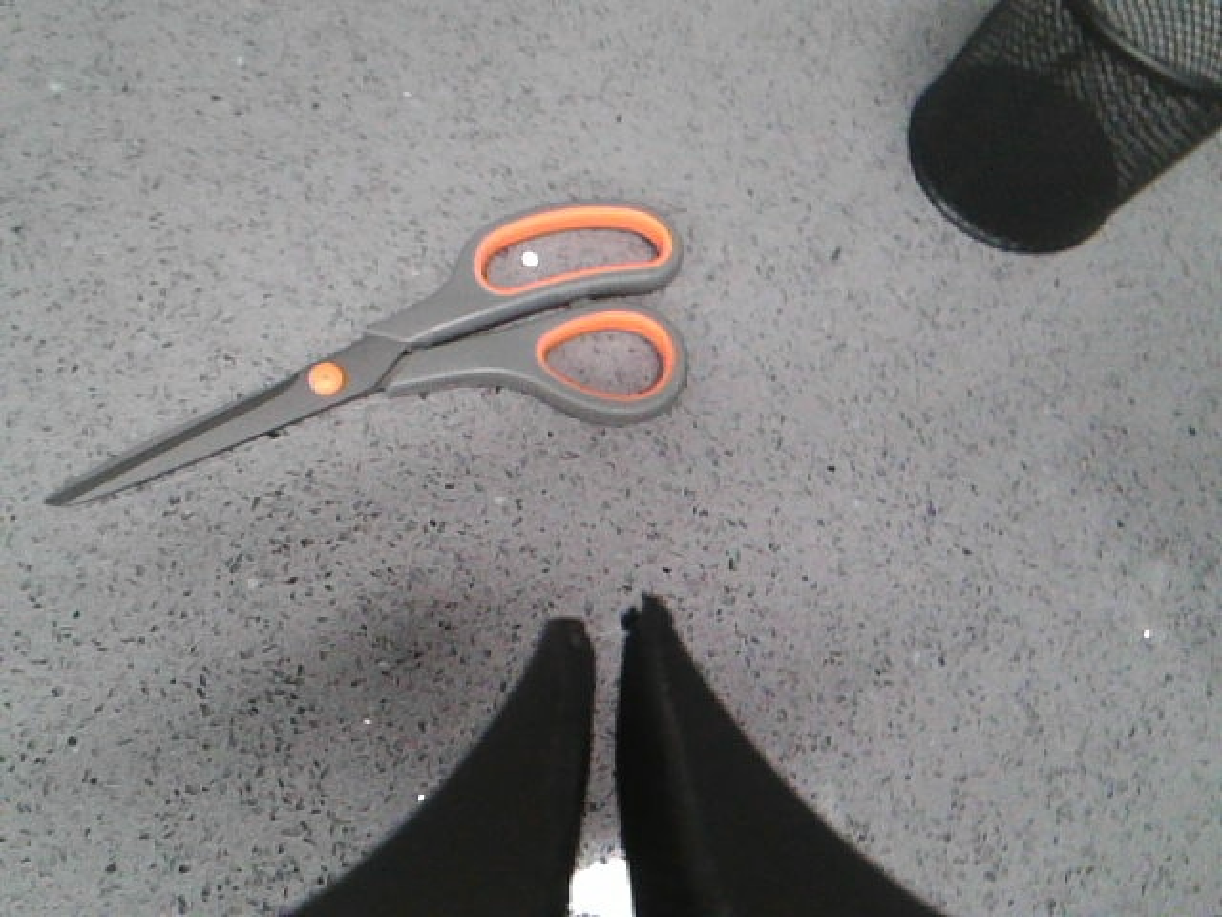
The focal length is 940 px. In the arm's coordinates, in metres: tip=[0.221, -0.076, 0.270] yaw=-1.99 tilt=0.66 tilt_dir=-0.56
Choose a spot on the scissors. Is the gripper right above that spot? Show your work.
Scissors: at (447, 342)
Spot straight below the gripper: (527, 700)
Offset right in the picture ≈ -0.031 m
Offset up in the picture ≈ 0.107 m
Picture right, in the arm's axes = (cos(yaw), sin(yaw)) = (cos(-1.99), sin(-1.99)) = (-0.407, -0.913)
Picture up, in the arm's axes = (-sin(yaw), cos(yaw)) = (0.913, -0.407)
Move = offset right × picture right + offset up × picture up = -0.031 × (-0.407, -0.913) + 0.107 × (0.913, -0.407) = (0.110, -0.015) m
New position = tip + move = (0.221, -0.076) + (0.110, -0.015) = (0.331, -0.091) m
Length of the move = √(0.110² + (-0.015)²) = 0.111 m
Lined up (within 0.02 m)? 0.111 ≥ 0.02, so no
